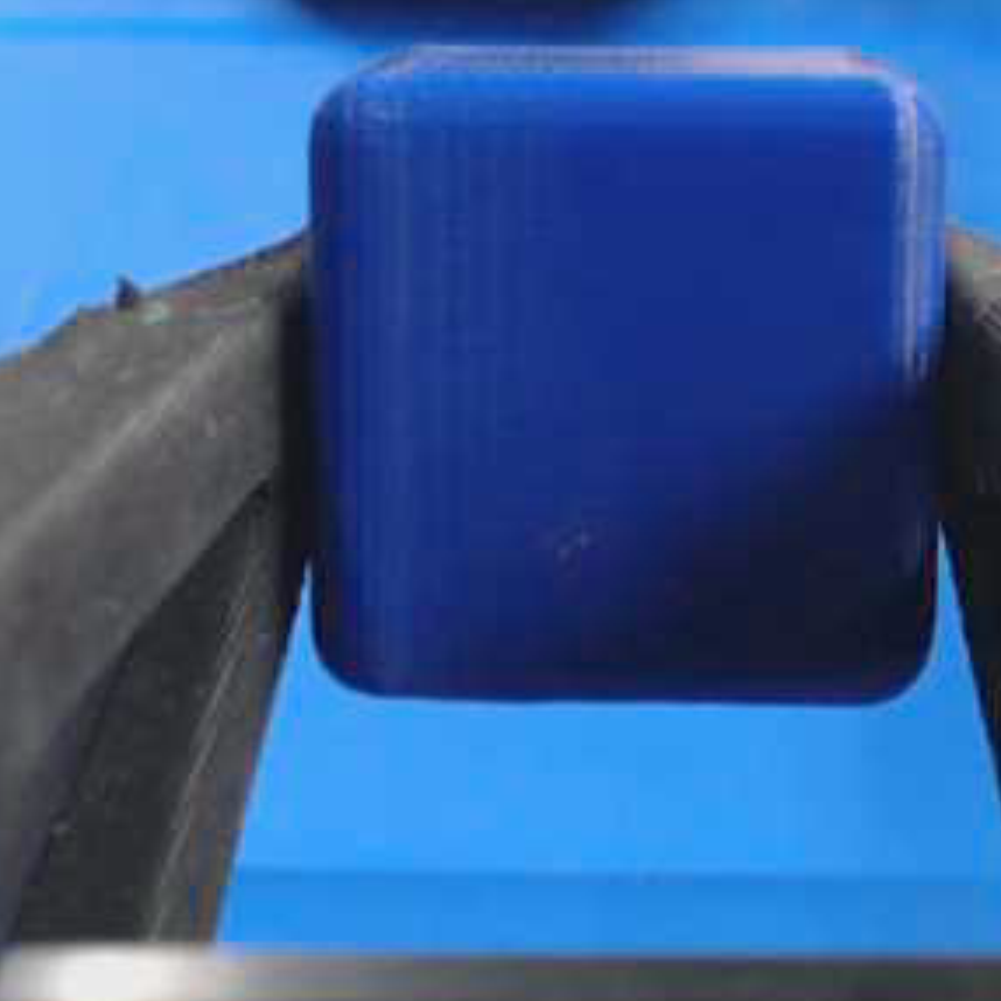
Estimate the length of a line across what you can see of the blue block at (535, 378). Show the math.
True size ≈ 4.0 cm
Endpoints: (306, 378), (932, 378)
Apparent size = 932 - 306 = 626 px
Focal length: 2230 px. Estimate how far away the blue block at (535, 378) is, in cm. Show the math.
Distance = focal length · true size / apparent size = 2230 · 4.0 / 626 = 14.2 cm
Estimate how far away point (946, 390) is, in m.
0.150
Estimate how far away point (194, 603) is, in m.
0.138
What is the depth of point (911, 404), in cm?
14.1
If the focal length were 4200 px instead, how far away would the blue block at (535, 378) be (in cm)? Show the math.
Distance = focal length · true size / apparent size = 4200 · 4.0 / 626 = 26.8 cm
